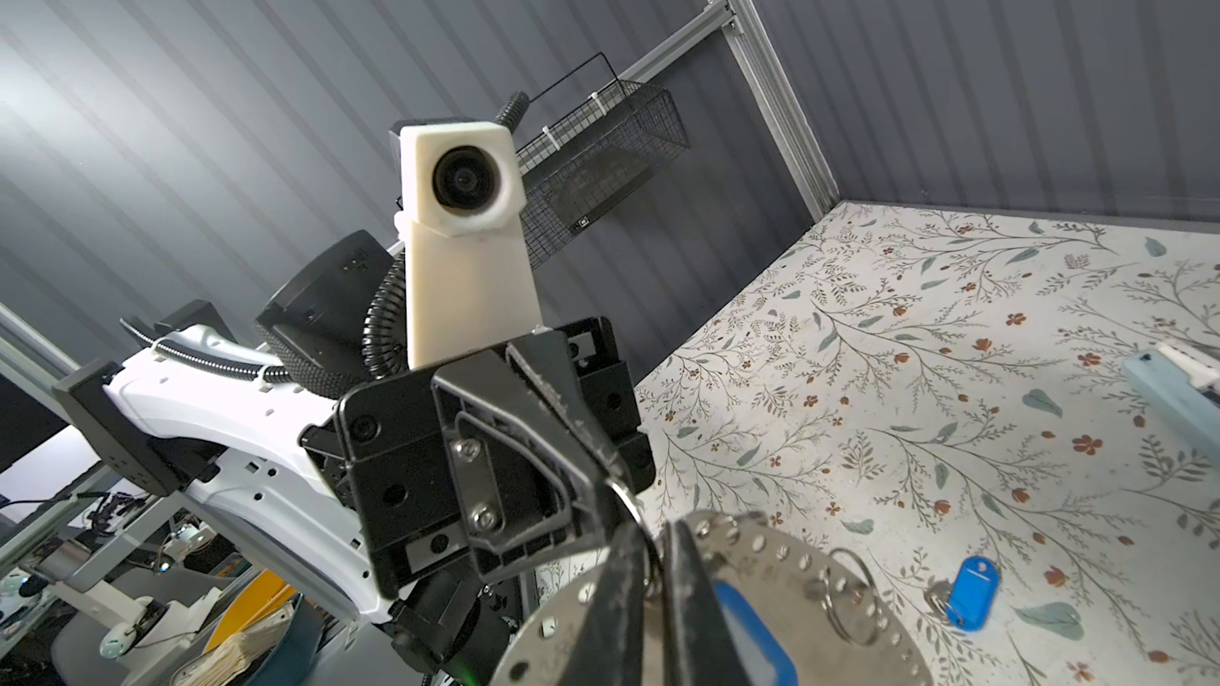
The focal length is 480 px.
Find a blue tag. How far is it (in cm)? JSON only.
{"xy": [976, 582], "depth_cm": 32.3}
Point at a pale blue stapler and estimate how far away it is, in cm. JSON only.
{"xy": [1179, 380], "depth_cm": 32.4}
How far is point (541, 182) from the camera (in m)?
0.723
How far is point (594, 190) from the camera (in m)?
0.662
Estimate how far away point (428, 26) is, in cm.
65.9
